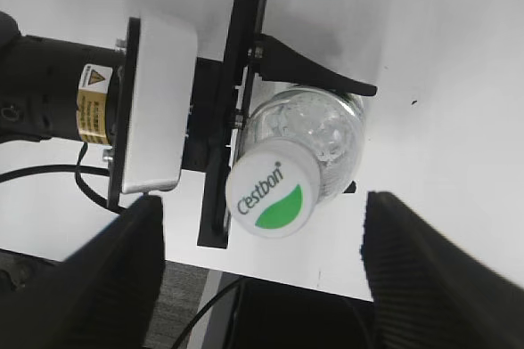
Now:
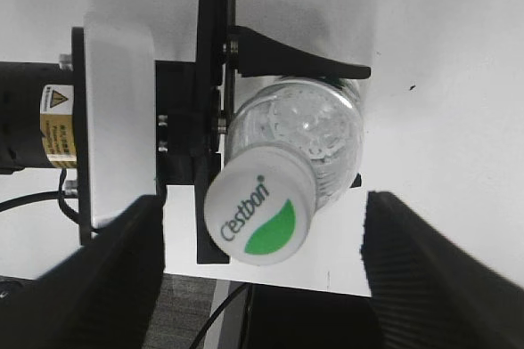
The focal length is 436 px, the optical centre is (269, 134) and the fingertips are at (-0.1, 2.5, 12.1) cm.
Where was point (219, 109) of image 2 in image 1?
[235, 107]
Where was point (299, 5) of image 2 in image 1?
[317, 23]
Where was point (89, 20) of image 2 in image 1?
[146, 13]
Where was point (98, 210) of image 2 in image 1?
[130, 178]
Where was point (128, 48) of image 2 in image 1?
[176, 42]
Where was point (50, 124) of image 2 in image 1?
[86, 99]
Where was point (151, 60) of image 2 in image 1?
[194, 56]
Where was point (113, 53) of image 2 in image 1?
[163, 45]
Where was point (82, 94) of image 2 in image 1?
[131, 77]
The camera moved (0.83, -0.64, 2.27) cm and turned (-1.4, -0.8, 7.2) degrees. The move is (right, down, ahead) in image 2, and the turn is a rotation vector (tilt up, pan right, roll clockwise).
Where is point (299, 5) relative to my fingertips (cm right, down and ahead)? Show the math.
In image 1: (317, 23)
Lens distortion: small
Corrected for the turn = (317, 23) rotated by (1.4, 0.8, -7.2) degrees = (308, 6)
Parallax in x = 308 - 299 = 9 px, too small to triangulate
Depth: about 27.3 cm
Right of the camera = (x - centre x) * depth / focal length = (299 - 269) * 27.3 / 436 = 1.9 cm
Down from the camera = (y - centre y) * depth / focal length = (5 - 134) * 27.3 / 436 = -8.1 cm
Offset = (right, down, depth) - fingertips = (1.9, -8.1, 27.3) - (-0.1, 2.5, 12.1) = (2.0, -10.6, 15.2) cm
Would closing now pinch that exact spot? no
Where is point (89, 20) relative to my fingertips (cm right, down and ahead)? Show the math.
In image 1: (146, 13)
Lens distortion: small
Corrected for the turn = (146, 13) rotated by (1.4, 0.8, -7.2) degrees = (137, 18)
Parallax in x = 137 - 89 = 48 px
Pixels from centre = 137 - 269 = -132 px
Depth = (focal length * move right - pixels from centre * move ahead) / parallax = (436 * 0.83 - (-132) * 2.27) / 48 = (361.88 - (-299.64)) / 48 = 661.52 / 48 = 13.8 cm
Right of the camera = (x - centre x) * depth / focal length = (89 - 269) * 13.8 / 436 = -5.7 cm
Down from the camera = (y - centre y) * depth / focal length = (20 - 134) * 13.8 / 436 = -3.6 cm
Offset = (right, down, depth) - fingertips = (-5.7, -3.6, 13.8) - (-0.1, 2.5, 12.1) = (-5.6, -6.1, 1.7) cm
Would closing now pinch that exact spot? no
